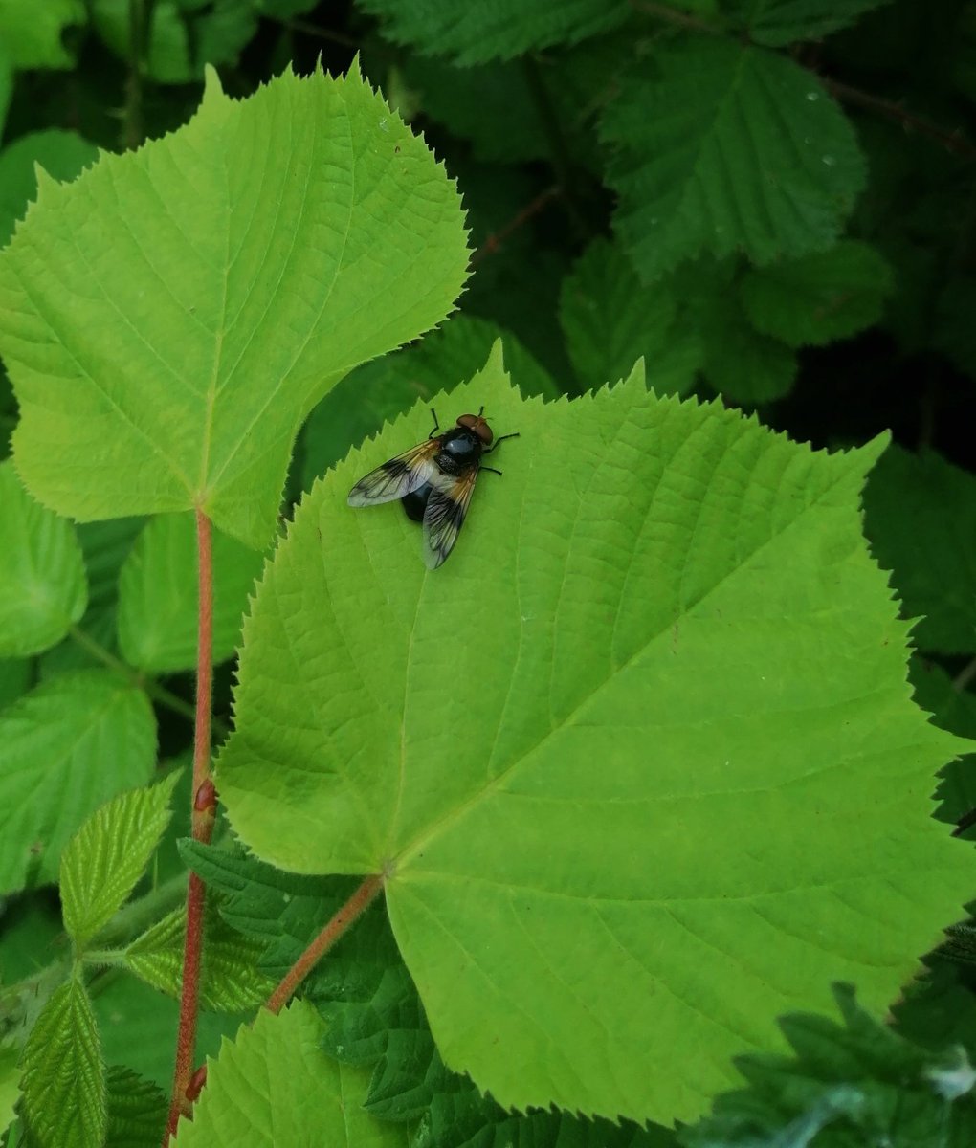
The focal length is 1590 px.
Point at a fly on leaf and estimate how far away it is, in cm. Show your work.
Pixel: (434, 481)
Edge pixels: (407, 515), (487, 423)
Size in the image = sqrt((487 - 407)^2 + (515 - 423)^2) = 122 px
Actual size: about 1.5 cm
Distance from the camera = focal length * actual size / size in the image = 1590 * 1.5 / 122 = 19.5 cm
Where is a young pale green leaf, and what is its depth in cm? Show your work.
Pixel: (603, 745)
Edge pixels: (333, 475), (873, 1004)
Size in the image = sqrt((873 - 333)^2 + (1004 - 475)^2) = 756 px
Actual size: about 9.1 cm
Distance from the camera = focal length * actual size / size in the image = 1590 * 9.1 / 756 = 19.1 cm
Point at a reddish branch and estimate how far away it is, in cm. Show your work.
Pixel: (325, 941)
Edge pixels: (269, 1008), (379, 877)
Size in the image = sqrt((379 - 269)^2 + (1008 - 877)^2) = 171 px
Actual size: about 2.1 cm
Distance from the camera = focal length * actual size / size in the image = 1590 * 2.1 / 171 = 19.5 cm
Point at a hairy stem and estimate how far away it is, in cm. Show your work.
Pixel: (200, 834)
Edge pixels: (163, 1142), (209, 522)
Size in the image = sqrt((209 - 163)^2 + (1142 - 522)^2) = 622 px
Actual size: about 7.9 cm
Distance from the camera = focal length * actual size / size in the image = 1590 * 7.9 / 622 = 20.2 cm
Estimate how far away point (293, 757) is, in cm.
19.6
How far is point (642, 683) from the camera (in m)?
0.193
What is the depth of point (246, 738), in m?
0.194
